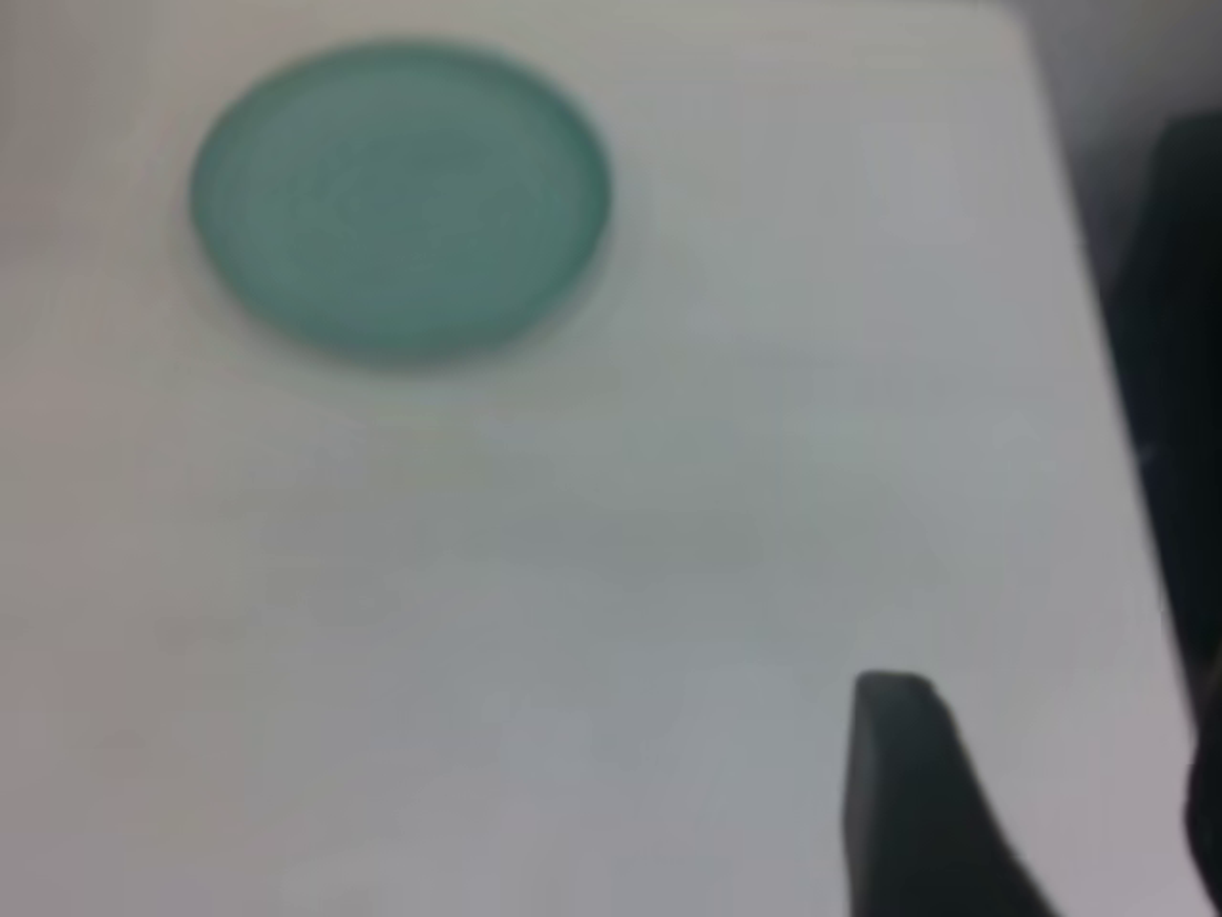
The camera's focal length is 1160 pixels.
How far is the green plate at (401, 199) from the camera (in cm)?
56.5
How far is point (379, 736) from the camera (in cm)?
45.6
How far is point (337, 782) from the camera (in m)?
0.447
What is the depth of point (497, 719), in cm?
46.1
